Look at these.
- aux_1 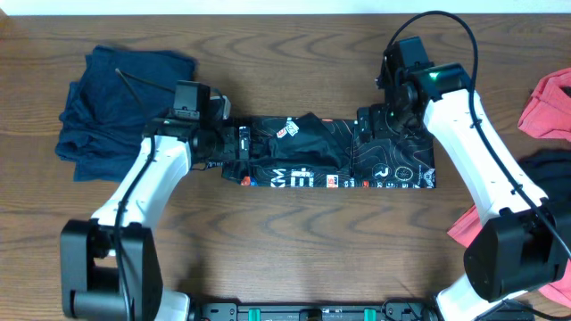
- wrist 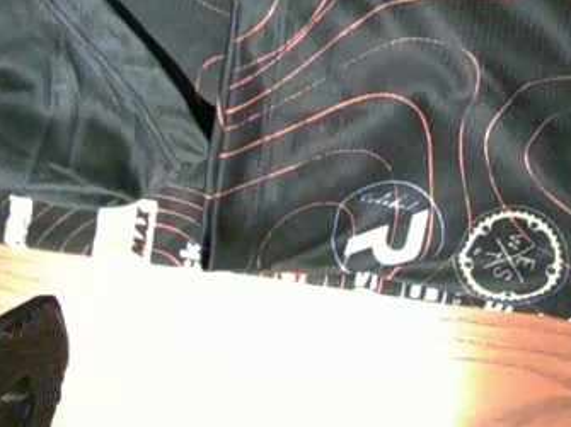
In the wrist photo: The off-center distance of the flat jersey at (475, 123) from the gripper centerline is five centimetres right.
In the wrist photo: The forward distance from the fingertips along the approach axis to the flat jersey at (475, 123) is eleven centimetres.
